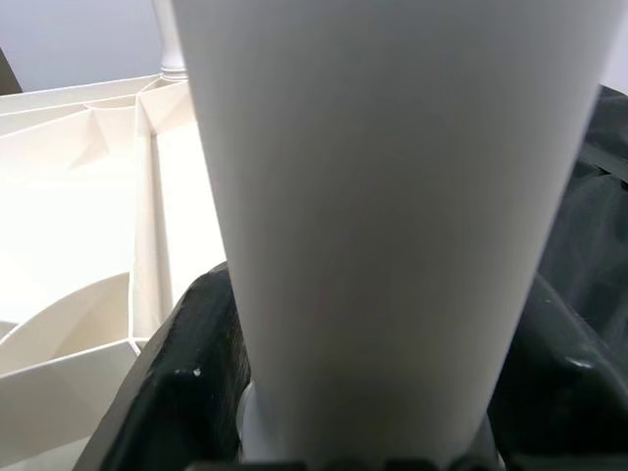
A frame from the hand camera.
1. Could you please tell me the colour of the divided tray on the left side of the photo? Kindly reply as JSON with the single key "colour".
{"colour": "cream"}
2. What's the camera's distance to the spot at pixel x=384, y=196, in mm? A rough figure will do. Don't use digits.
Forty-seven millimetres.
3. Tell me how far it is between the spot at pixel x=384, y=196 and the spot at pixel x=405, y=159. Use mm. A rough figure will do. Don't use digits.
Five millimetres.
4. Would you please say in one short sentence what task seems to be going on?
The gripper seems to be holding a pale, cup-like object near a divided tray.
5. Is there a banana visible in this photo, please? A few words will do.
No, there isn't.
